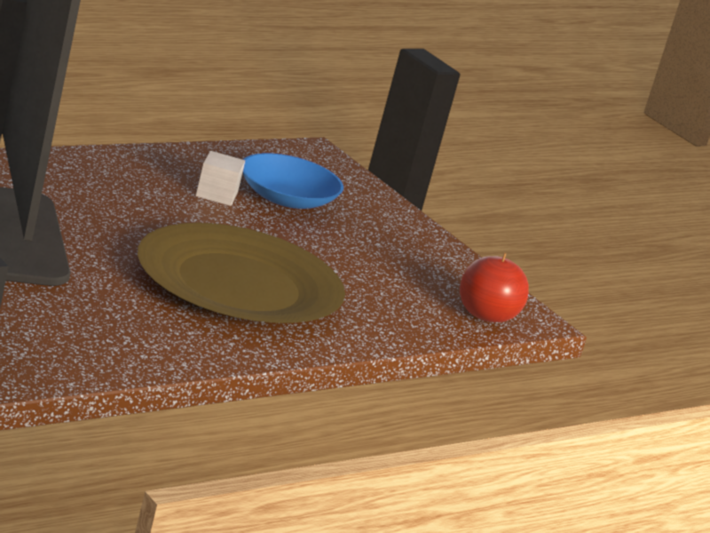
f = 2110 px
Input: Less than 10 feet between the lens and the cube at (220, 178)? True or false?
Output: true
Input: Less than 30 feet between the lens and pixel (619, 293)? True or false?
Output: true
Input: Less than 15 feet between the lens and the plate at (240, 273)? True or false?
Output: true
Input: Less than 4 feet between the lens and the bowl at (291, 180)? True or false?
Output: false
Input: Less than 30 feet between the lens and pixel (466, 433)? True or false?
Output: true
Input: Less than 4 feet between the lens and pixel (237, 250)? True or false?
Output: false
Input: How far off is the bowl at (291, 180) from the cube at (220, 178)?
Output: approximately 0.5 feet
